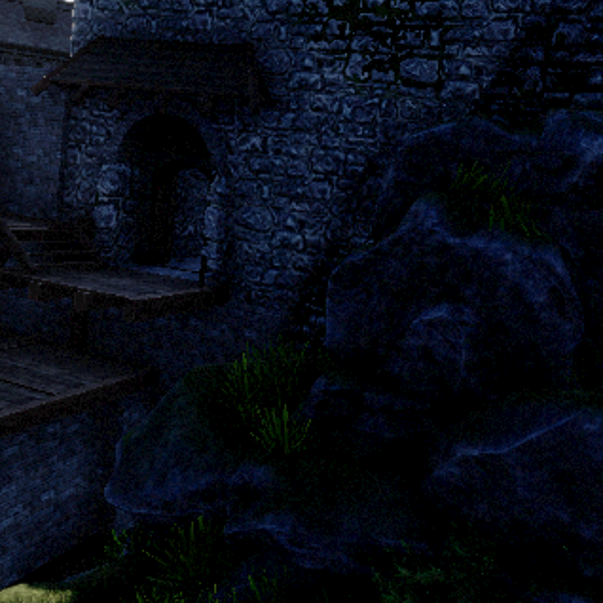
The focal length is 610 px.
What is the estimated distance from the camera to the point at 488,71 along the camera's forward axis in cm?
1129

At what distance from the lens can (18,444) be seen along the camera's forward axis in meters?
13.5

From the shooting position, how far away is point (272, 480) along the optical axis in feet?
27.5

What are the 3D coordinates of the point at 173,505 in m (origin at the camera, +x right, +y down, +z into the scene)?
(-1.66, 2.77, 9.00)

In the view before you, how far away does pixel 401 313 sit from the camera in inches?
349

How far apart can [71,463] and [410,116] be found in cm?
1068

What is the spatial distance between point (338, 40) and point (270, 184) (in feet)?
11.4

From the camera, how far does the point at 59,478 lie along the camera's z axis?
48.0 ft

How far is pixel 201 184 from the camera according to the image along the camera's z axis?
19.1 metres

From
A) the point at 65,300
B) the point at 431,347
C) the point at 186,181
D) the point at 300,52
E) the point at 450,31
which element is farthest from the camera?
the point at 186,181

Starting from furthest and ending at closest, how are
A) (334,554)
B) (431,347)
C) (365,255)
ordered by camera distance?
1. (365,255)
2. (431,347)
3. (334,554)

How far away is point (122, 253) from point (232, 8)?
22.0 feet

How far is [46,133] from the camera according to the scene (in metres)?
16.6

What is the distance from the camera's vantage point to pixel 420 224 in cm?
848

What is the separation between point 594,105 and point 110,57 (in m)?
11.2

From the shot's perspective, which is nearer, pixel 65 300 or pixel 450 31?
pixel 450 31

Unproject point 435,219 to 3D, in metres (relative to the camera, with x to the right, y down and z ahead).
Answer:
(1.95, -1.20, 8.42)

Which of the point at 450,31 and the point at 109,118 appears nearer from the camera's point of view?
the point at 450,31

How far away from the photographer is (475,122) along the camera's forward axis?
30.6ft

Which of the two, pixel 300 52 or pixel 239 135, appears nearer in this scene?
pixel 300 52

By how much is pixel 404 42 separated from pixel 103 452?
1167 centimetres

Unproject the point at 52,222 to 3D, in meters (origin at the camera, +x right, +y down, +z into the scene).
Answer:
(-6.07, -2.06, 16.39)

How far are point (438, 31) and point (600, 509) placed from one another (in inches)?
372
